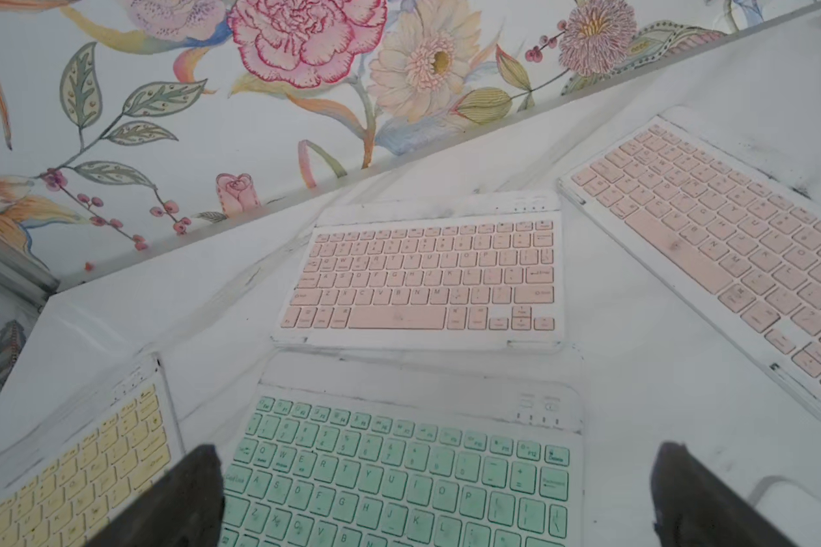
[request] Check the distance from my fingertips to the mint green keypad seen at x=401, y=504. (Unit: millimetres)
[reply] About 205 millimeters.
